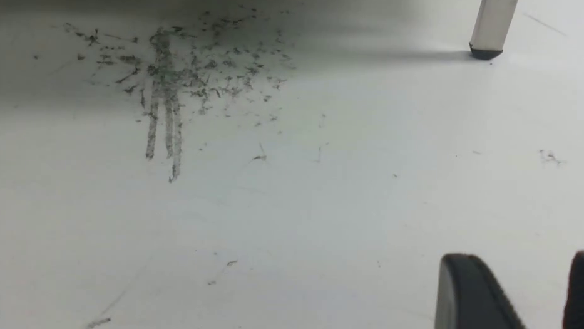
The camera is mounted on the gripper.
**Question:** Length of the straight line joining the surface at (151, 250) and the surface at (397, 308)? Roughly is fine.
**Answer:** about 12 cm

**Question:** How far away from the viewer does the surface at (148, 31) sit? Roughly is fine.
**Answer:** about 41 cm

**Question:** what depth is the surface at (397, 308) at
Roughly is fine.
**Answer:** about 25 cm

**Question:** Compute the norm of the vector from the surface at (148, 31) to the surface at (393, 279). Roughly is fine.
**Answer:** about 25 cm

